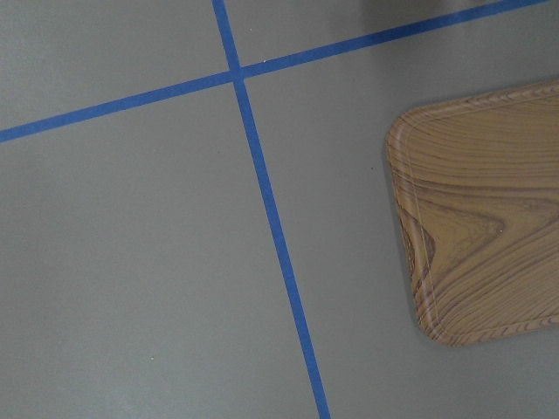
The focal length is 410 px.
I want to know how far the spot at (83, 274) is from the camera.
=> Roughly 0.37 m
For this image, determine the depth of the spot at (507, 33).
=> Roughly 0.36 m
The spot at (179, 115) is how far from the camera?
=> Roughly 0.36 m
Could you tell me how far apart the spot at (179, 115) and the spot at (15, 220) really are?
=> Roughly 0.18 m
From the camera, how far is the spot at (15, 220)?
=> Roughly 0.37 m
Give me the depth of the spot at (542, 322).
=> Roughly 0.36 m
